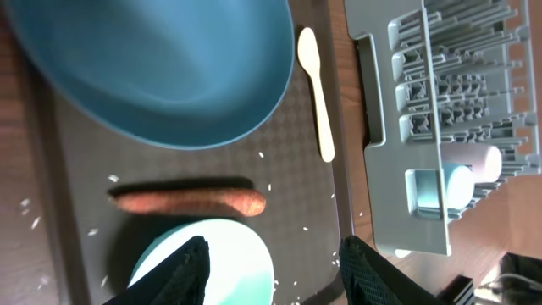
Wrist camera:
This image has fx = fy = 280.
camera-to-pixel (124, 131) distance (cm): 17
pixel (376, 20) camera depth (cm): 35
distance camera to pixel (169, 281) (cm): 6
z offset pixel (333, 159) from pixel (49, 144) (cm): 16
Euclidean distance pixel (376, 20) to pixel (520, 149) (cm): 53
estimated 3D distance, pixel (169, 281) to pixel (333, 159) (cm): 31
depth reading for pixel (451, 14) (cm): 51
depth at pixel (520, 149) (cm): 62
